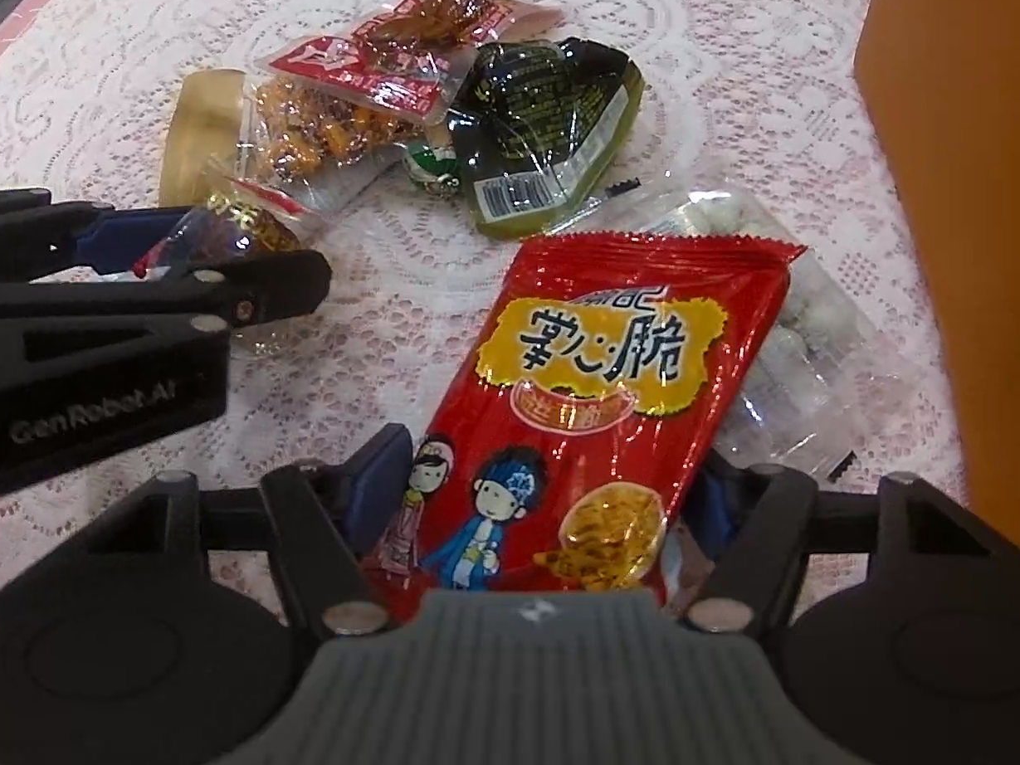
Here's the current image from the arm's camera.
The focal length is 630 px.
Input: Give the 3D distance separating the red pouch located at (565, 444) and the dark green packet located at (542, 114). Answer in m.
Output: Between the red pouch located at (565, 444) and the dark green packet located at (542, 114), the distance is 0.134 m.
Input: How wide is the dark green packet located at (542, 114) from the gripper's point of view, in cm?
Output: The dark green packet located at (542, 114) measures 5.8 cm across.
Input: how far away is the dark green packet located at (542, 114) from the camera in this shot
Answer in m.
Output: The dark green packet located at (542, 114) lies at roughly 0.216 m from the camera.
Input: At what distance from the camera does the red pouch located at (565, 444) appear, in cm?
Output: From where the picture was taken, the red pouch located at (565, 444) is about 11.8 cm away.
